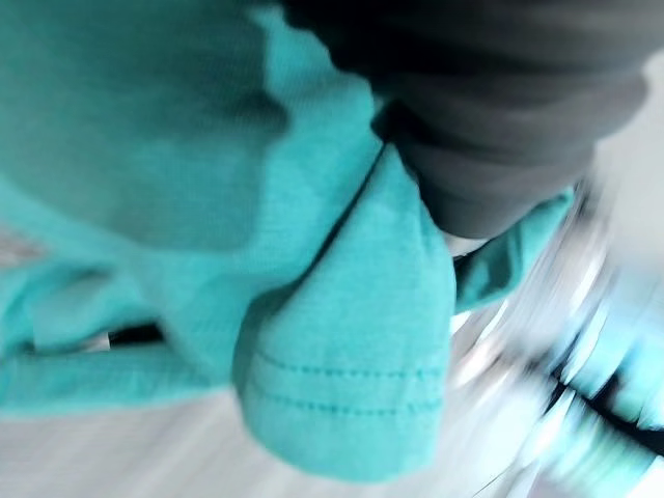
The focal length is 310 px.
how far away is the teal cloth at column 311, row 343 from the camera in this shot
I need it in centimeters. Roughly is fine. The distance between the lens and the teal cloth at column 311, row 343 is 7 cm.
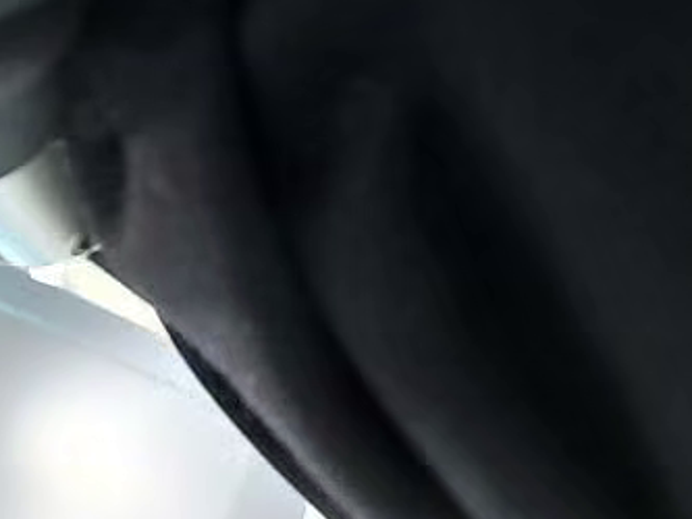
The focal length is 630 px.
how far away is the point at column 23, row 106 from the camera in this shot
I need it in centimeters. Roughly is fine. The distance between the lens and the point at column 23, row 106 is 7 cm.
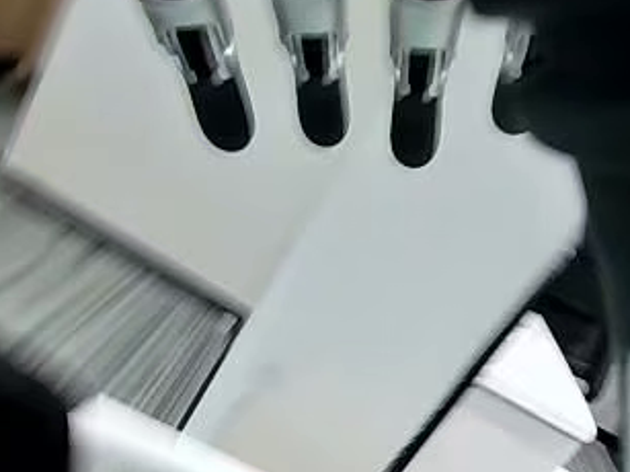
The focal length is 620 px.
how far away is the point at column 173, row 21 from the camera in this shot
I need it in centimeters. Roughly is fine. The distance between the lens and the point at column 173, row 21 is 15 cm.
